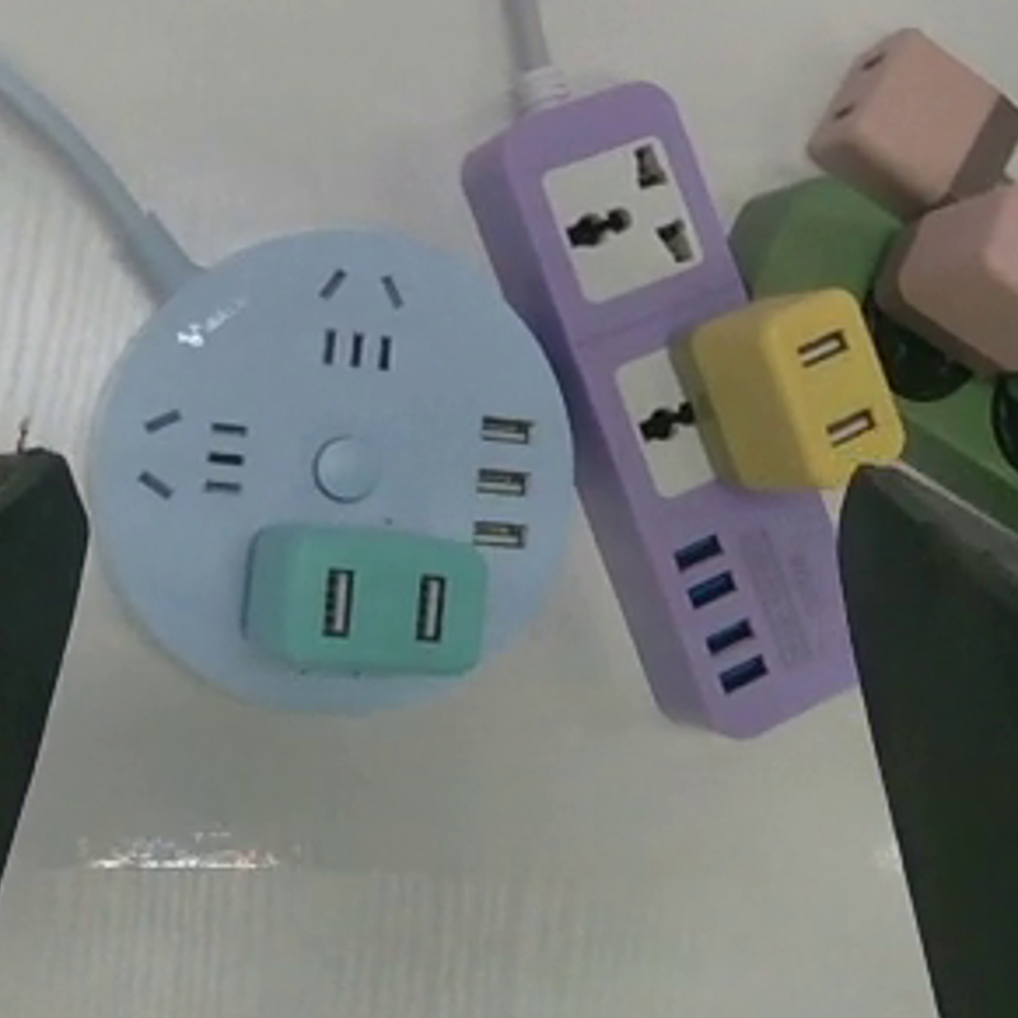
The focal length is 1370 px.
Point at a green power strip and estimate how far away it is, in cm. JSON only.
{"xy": [820, 232], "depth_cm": 35.0}
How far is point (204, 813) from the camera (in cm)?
31.6
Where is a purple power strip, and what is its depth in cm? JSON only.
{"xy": [603, 232], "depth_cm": 33.1}
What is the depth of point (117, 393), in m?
0.294
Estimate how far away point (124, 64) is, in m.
0.330
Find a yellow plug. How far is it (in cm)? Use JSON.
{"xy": [781, 372], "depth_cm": 28.9}
